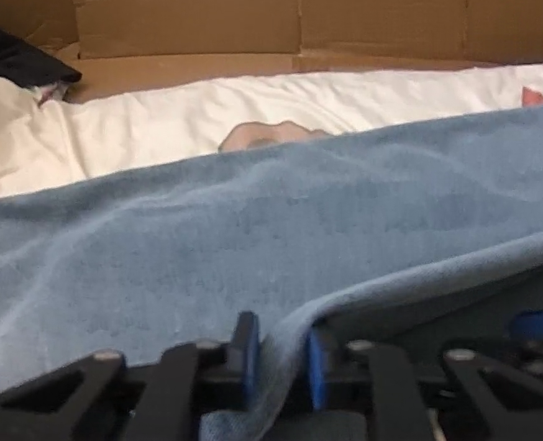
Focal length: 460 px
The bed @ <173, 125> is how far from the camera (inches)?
14.6 in
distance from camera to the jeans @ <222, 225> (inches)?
10.7 in
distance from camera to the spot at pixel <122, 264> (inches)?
9.8 in
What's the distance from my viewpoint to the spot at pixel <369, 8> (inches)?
19.3 in
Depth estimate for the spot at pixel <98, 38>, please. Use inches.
20.8 in
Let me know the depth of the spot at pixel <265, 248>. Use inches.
10.3 in
